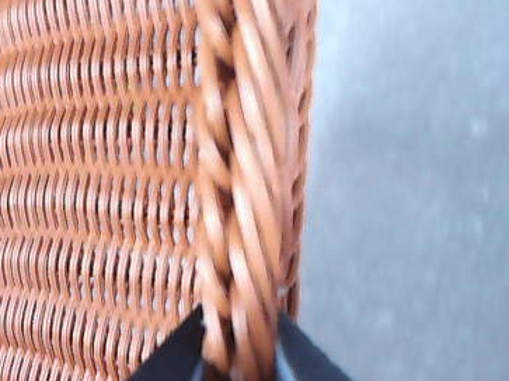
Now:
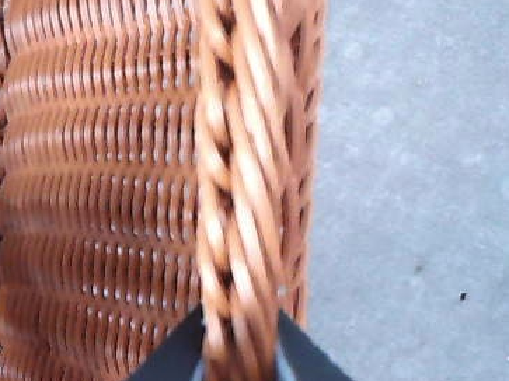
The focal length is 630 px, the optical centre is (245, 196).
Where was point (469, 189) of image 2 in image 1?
hidden
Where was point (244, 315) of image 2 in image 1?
moved
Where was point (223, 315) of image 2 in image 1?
moved
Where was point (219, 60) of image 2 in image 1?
moved
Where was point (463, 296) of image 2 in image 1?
hidden
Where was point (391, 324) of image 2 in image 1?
out of view
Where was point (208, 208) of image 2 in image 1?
moved
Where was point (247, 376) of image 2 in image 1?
moved
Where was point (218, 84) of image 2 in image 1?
moved
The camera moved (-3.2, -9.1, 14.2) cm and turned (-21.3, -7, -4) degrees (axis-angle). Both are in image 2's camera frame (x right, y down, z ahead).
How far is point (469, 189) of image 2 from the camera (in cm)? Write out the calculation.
Match in image 1: hidden, so can't triangulate
Estimated depth: about 32.1 cm
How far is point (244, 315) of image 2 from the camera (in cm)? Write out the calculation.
Match in image 1: it moved, so can't triangulate
Estimated depth: about 9.8 cm
